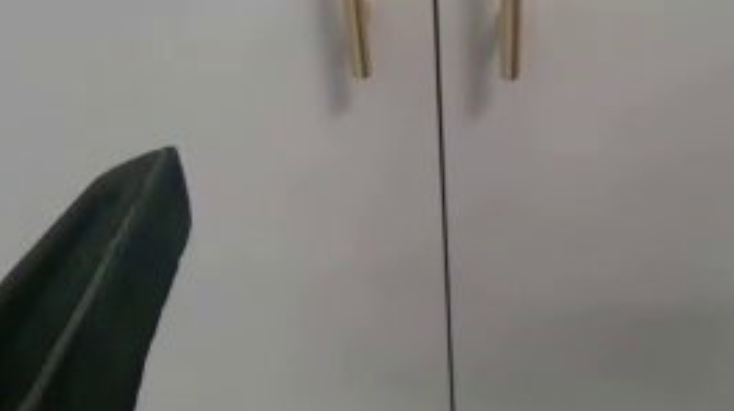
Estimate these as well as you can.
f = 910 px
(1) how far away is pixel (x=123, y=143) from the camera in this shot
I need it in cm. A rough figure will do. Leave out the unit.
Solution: 58
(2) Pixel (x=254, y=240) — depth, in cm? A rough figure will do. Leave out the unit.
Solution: 64
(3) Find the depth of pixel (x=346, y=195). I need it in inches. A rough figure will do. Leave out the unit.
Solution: 24
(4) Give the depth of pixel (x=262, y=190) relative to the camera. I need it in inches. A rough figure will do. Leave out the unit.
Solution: 24
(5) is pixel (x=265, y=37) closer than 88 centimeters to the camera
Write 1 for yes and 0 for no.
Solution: 1
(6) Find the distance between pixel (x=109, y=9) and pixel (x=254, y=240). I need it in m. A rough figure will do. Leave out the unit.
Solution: 0.19
